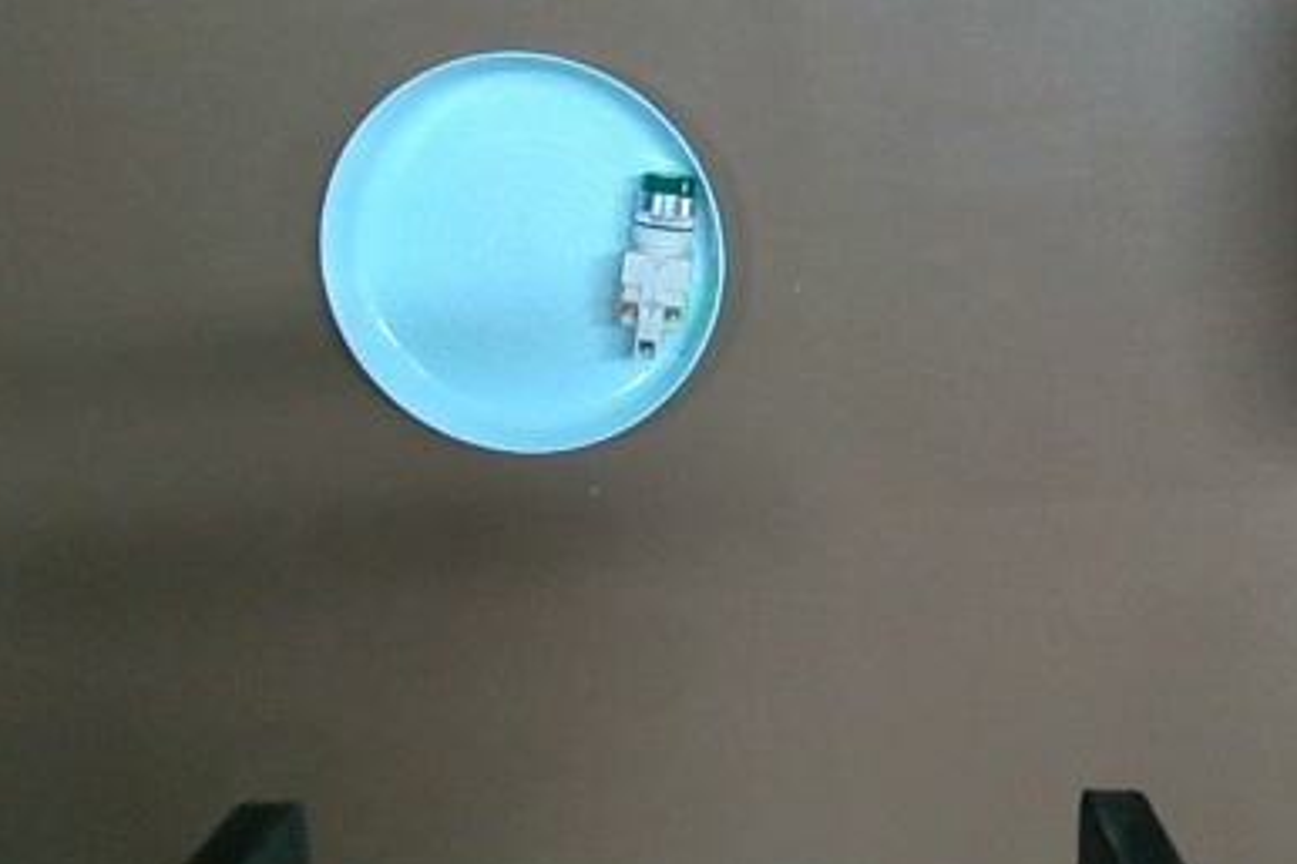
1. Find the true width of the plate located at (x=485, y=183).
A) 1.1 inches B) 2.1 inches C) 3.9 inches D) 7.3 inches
D
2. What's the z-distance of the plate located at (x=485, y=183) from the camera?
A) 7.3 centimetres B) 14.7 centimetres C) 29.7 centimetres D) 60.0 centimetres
D
